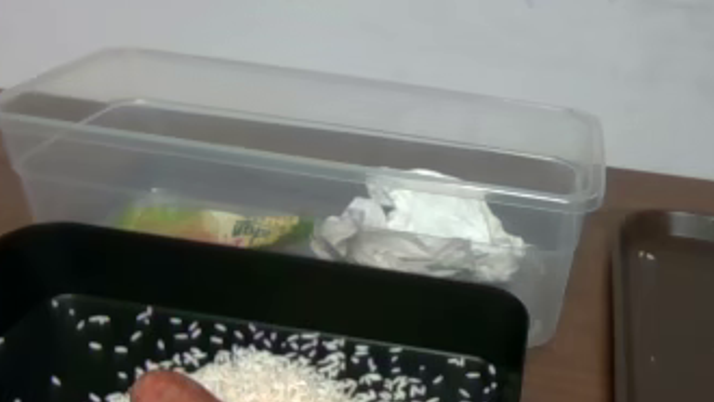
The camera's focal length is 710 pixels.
> What's the distance to point x=102, y=171 from the camera position? Reply in plain English.
The depth of point x=102, y=171 is 0.392 m.
> What's the distance to point x=329, y=236 from the camera position? Reply in plain English.
The depth of point x=329, y=236 is 0.371 m.
> What's the distance to point x=100, y=111 from the camera position? Reply in plain English.
The depth of point x=100, y=111 is 0.489 m.
> What's the distance to point x=83, y=96 from the camera position? Reply in plain English.
The depth of point x=83, y=96 is 0.475 m.
> What's the distance to point x=379, y=135 from the camera position? Reply in plain English.
The depth of point x=379, y=135 is 0.478 m.
> What's the distance to point x=65, y=199 from the camera position? Reply in plain English.
The depth of point x=65, y=199 is 0.411 m.
